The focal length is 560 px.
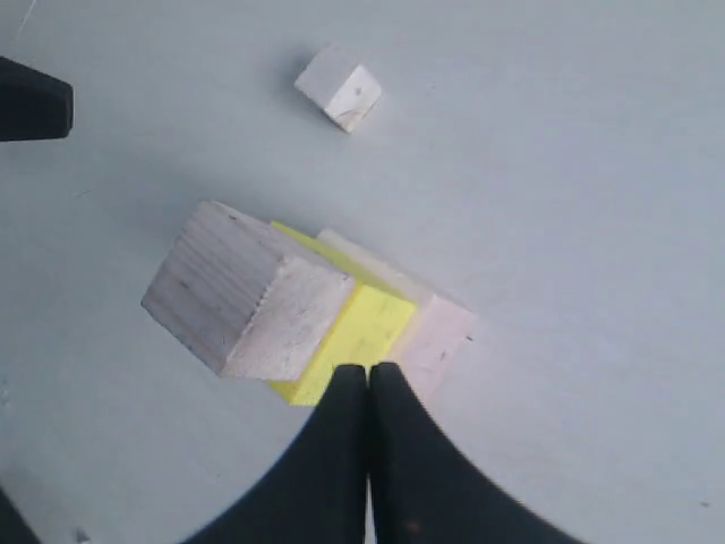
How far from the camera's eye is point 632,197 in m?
0.319

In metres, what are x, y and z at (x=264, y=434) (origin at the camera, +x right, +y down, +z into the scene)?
(-0.068, 0.131, 0.397)

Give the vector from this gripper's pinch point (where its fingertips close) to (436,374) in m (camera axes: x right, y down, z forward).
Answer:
(0.044, 0.041, 0.214)

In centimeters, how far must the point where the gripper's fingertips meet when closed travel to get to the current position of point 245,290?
8.8

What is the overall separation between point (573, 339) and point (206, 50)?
16.03 inches

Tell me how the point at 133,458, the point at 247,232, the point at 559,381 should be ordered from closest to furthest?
the point at 247,232 < the point at 559,381 < the point at 133,458

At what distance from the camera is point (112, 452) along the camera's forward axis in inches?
18.07

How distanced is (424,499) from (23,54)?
0.786 m

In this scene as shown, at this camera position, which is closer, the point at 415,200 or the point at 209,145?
the point at 415,200

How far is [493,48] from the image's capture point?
1.252ft

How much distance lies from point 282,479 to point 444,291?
292 mm

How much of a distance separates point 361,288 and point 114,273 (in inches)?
14.11

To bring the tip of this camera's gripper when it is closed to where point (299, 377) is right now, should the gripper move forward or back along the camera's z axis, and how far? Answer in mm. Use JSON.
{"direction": "forward", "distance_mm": 113}

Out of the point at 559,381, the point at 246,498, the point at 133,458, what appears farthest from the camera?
the point at 133,458

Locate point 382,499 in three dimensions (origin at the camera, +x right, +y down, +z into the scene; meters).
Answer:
(0.003, 0.039, 0.088)

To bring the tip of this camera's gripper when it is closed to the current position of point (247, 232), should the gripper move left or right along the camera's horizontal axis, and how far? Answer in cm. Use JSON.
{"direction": "left", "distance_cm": 4.1}

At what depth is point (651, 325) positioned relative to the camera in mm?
301

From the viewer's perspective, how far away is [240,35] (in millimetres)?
504

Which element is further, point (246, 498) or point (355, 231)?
point (355, 231)

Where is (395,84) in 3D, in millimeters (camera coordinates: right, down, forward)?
(26, -122, 413)

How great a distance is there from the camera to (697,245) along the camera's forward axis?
0.982 feet

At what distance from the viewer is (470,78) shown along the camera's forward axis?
0.385 metres

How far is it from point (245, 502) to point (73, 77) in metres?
0.663

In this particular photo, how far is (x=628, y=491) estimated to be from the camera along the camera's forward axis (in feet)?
0.946

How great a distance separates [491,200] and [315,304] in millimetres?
180

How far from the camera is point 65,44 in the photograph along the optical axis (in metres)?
0.640
